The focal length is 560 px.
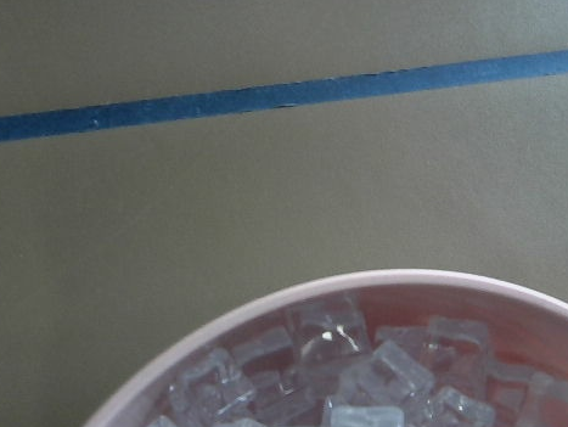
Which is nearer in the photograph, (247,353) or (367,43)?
(247,353)

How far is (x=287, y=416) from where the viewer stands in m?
0.19

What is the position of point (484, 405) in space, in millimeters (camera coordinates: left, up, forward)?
(-65, -62, 181)

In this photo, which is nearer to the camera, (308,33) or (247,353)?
(247,353)

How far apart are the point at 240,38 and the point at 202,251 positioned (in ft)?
0.30

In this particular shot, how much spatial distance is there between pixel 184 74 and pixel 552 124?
16.2 centimetres

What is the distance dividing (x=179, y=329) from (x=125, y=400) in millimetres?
100

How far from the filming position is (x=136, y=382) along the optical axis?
13.5 centimetres

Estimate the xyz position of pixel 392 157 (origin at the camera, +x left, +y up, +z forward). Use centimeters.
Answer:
(-4.6, 2.4, 23.8)

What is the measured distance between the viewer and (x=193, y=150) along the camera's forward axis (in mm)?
235

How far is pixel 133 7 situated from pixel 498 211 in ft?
0.58

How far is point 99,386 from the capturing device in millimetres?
232

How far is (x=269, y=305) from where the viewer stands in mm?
136

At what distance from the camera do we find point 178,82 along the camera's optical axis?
23.5 centimetres

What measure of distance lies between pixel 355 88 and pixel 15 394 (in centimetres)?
18.5

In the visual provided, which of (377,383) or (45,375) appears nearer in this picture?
(377,383)

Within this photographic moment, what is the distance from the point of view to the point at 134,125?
0.23 meters

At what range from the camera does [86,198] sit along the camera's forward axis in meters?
0.23

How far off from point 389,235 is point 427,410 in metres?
0.08

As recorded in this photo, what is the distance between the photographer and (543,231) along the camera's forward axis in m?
0.24

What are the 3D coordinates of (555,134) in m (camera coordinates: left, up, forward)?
(-0.120, 0.035, 0.242)
